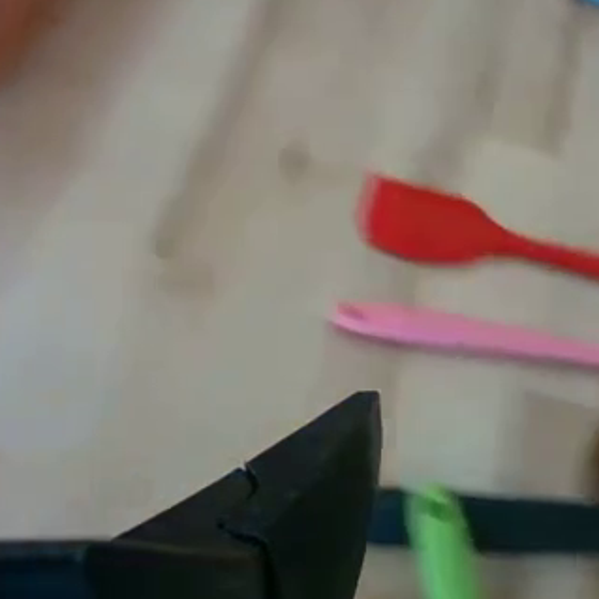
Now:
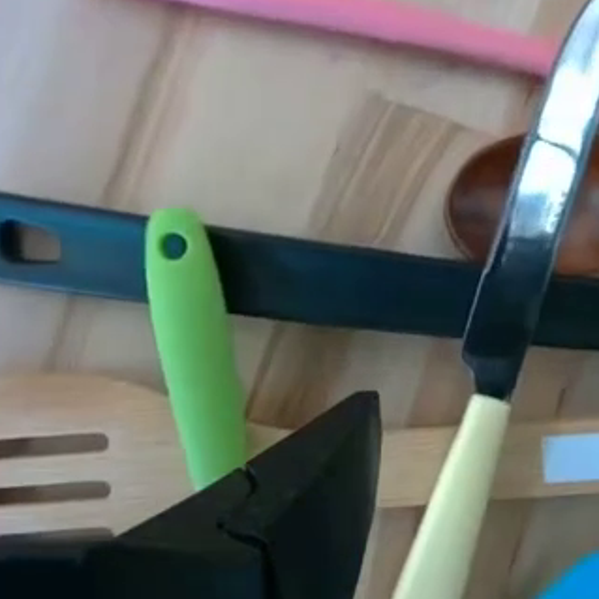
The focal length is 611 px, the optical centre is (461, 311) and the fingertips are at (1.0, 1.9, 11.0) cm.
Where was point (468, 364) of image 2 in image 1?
out of view
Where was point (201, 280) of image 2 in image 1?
[457, 532]
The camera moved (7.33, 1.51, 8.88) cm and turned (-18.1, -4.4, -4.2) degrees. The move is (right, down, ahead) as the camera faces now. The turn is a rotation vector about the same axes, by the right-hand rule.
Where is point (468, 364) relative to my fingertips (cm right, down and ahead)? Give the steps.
Same point in image 1: out of view, so can't triangulate
Estimated depth ≈ 14.8 cm
Right of the camera = (x - centre x) * depth / focal length = (468 - 461) * 14.8 / 611 = 0.2 cm
Down from the camera = (y - centre y) * depth / focal length = (364 - 311) * 14.8 / 611 = 1.3 cm
From the fingertips = (right, down, depth) - fingertips = (0.2, 1.3, 14.8) - (1.0, 1.9, 11.0) = (-0.8, -0.6, 3.8) cm
Between the fingers? no
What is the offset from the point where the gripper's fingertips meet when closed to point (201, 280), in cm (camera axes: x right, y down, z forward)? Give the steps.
Same point in image 1: (457, 532)
Lens distortion: small
Without the rotation = (457, 532) rotated by (18.1, 4.4, 4.2) degrees = (495, 331)
Shift in x = 495 - 201 = 294 px
Pixels from centre = 495 - 461 = 34 px
Depth = (focal length * move right - pixels from centre * move ahead) / shift = (611 * 7.33 - 34 * 8.88) / 294 = (4478.63 - 301.92) / 294 = 4176.71 / 294 = 14.2 cm
Right of the camera = (x - centre x) * depth / focal length = (201 - 461) * 14.2 / 611 = -6.0 cm
Down from the camera = (y - centre y) * depth / focal length = (280 - 311) * 14.2 / 611 = -0.7 cm
From the fingertips = (right, down, depth) - fingertips = (-6.0, -0.7, 14.2) - (1.0, 1.9, 11.0) = (-7.0, -2.6, 3.2) cm
Between the fingers? no
